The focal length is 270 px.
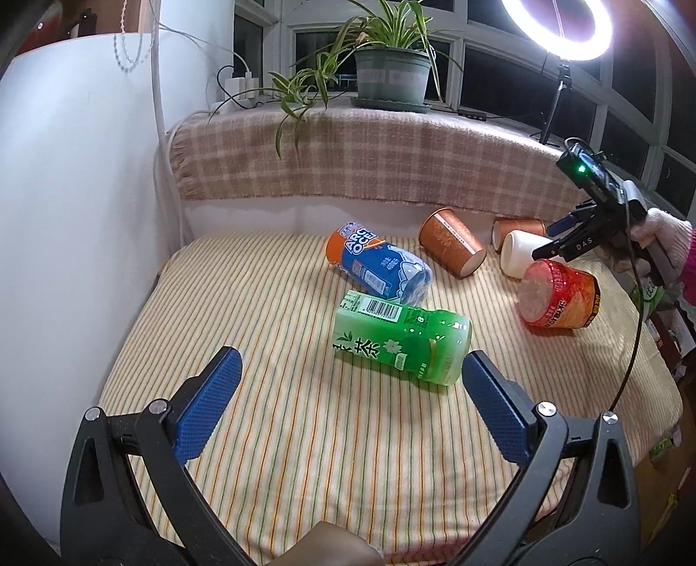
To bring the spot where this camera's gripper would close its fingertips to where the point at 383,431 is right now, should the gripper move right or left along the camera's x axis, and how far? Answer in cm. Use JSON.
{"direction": "right", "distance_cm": 2.8}

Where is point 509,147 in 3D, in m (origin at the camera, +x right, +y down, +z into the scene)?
(0.232, -0.189, 0.305)

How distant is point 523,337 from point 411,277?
16.5cm

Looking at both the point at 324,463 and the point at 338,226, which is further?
the point at 338,226

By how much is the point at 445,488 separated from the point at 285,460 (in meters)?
0.126

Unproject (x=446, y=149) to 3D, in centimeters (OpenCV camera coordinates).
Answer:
(13.4, -17.6, 32.0)

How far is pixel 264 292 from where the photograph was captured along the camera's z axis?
1.011 ft

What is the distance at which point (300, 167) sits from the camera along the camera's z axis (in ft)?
1.144

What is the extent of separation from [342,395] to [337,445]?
0.046m

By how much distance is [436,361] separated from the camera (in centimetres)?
19.1

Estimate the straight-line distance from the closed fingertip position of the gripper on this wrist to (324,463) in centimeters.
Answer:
11.5

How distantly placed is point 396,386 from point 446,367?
0.056 metres

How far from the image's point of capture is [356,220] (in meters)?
0.400

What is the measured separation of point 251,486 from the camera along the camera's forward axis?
146mm

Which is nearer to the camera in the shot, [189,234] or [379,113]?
[379,113]

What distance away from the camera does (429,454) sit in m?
0.174

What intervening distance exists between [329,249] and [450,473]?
0.875 ft

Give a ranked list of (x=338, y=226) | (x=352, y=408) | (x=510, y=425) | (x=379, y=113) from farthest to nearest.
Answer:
(x=338, y=226) > (x=379, y=113) > (x=352, y=408) > (x=510, y=425)

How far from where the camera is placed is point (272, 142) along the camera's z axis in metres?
0.325

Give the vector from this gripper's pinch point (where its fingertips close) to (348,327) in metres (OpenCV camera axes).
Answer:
(-0.001, 0.006, 0.090)

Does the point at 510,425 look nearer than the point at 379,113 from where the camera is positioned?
Yes

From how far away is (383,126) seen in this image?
1.013 feet

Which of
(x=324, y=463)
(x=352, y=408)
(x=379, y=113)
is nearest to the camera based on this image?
(x=324, y=463)

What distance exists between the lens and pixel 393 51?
11.67 inches

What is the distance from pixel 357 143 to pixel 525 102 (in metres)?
1.105

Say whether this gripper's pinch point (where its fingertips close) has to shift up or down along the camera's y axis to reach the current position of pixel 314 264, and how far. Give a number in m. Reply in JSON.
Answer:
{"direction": "up", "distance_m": 0.053}

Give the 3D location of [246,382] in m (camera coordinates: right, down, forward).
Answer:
(-0.093, 0.095, 0.217)
